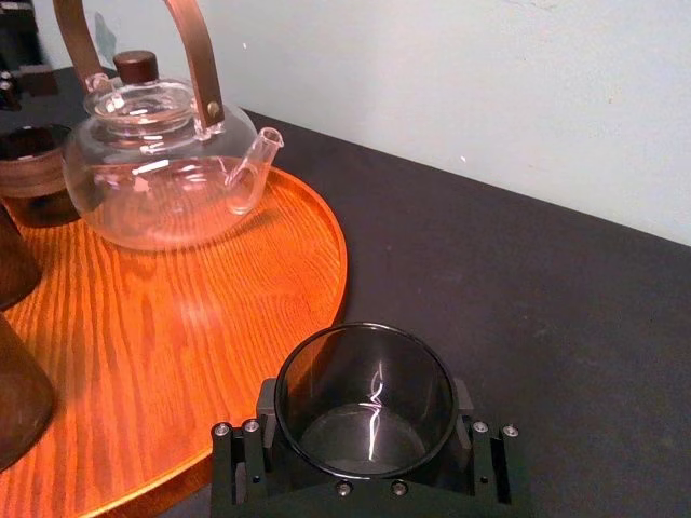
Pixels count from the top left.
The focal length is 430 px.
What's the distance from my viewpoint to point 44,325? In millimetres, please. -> ~254 millimetres.
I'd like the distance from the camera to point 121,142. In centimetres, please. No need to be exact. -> ~27 centimetres.
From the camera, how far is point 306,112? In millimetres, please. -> ~496 millimetres.
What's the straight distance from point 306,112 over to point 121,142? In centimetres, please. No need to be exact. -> ~26 centimetres.
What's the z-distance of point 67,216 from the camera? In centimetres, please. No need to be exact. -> ~34 centimetres.
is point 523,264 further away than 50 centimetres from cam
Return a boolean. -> False
